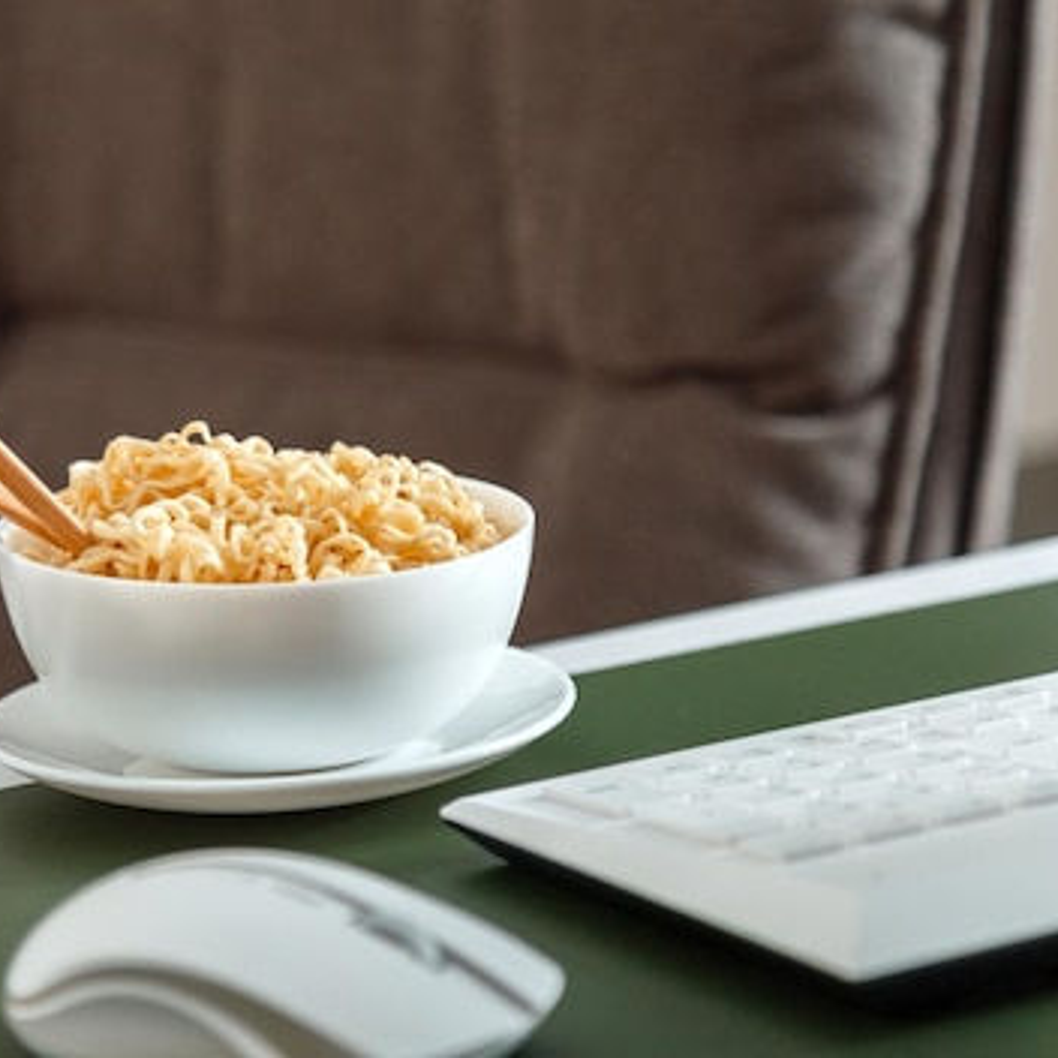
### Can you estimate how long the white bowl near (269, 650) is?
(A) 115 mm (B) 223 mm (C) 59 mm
(A) 115 mm

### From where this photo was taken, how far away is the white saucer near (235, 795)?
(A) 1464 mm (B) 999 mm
(B) 999 mm

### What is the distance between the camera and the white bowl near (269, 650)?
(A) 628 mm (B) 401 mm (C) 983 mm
(C) 983 mm

